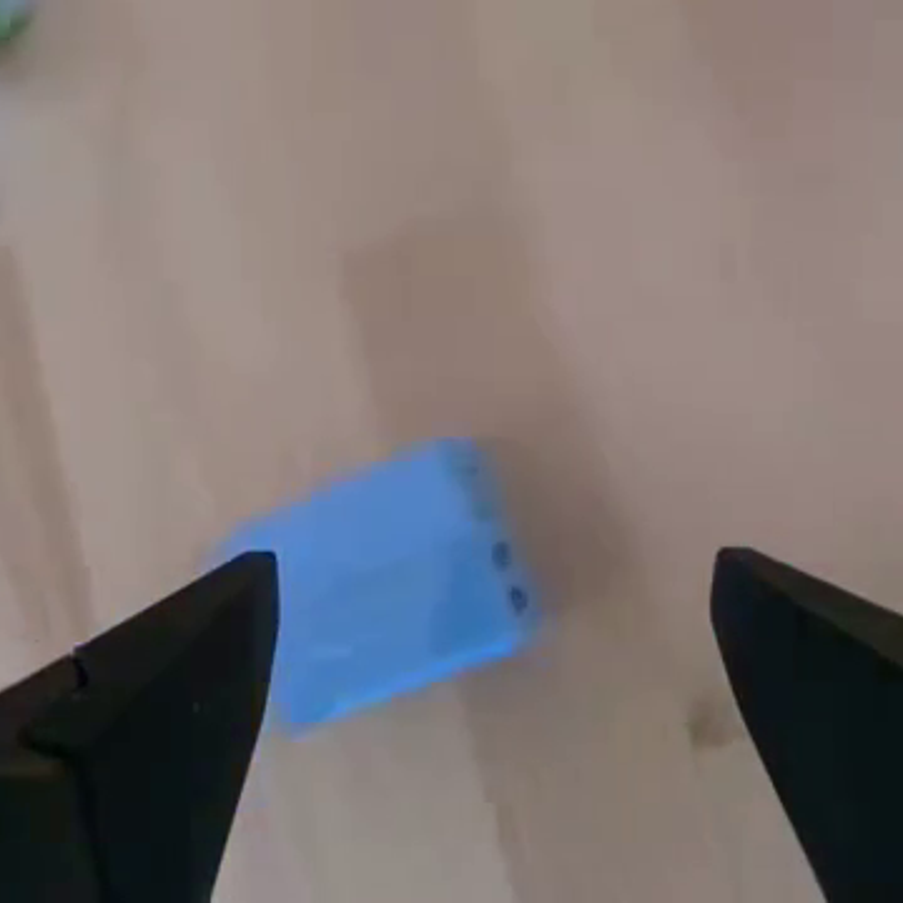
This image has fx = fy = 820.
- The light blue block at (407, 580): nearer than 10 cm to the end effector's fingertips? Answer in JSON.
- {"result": true}
